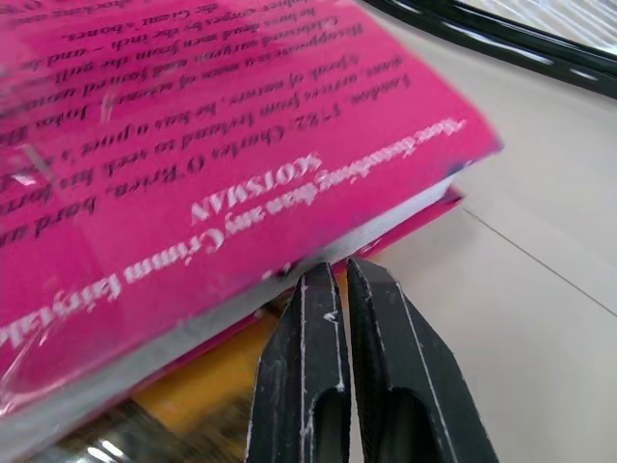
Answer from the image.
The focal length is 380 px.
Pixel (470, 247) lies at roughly 16.2cm from the camera.
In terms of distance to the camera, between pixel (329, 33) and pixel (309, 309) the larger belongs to pixel (329, 33).
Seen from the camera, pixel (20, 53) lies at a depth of 10.6cm.
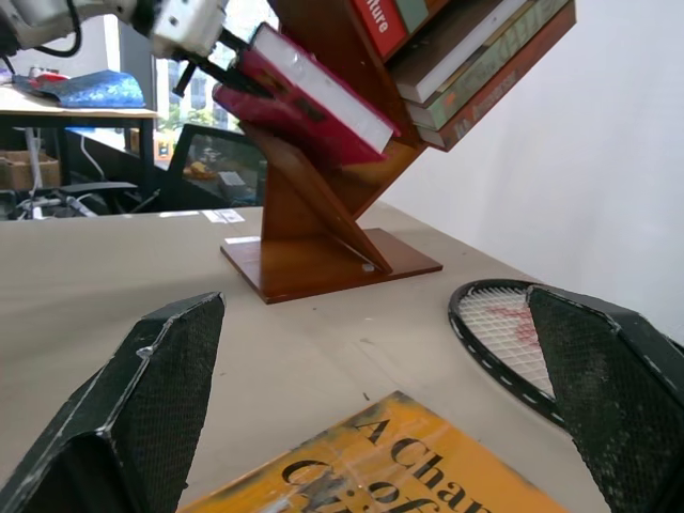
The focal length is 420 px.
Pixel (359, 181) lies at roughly 55.3cm from the camera.
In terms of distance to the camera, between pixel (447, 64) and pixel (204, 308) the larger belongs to pixel (447, 64).
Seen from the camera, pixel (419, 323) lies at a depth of 49.9cm.
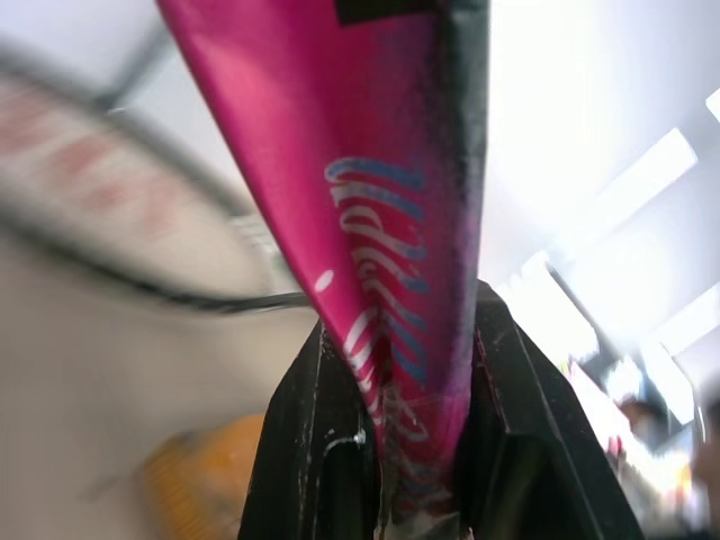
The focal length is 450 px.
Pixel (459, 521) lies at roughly 6.5cm from the camera.
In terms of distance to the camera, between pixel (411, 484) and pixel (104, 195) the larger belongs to pixel (104, 195).
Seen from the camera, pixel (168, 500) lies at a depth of 21.5cm.
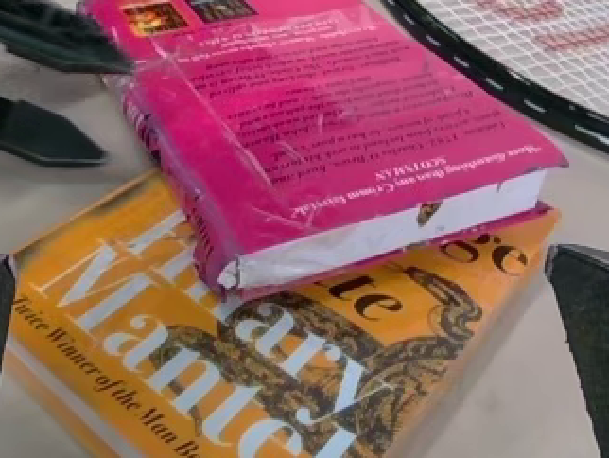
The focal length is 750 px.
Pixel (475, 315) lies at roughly 32.2cm from the camera.
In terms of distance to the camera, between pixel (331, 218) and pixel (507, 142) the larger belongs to pixel (507, 142).
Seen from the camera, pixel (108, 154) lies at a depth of 37.4cm.
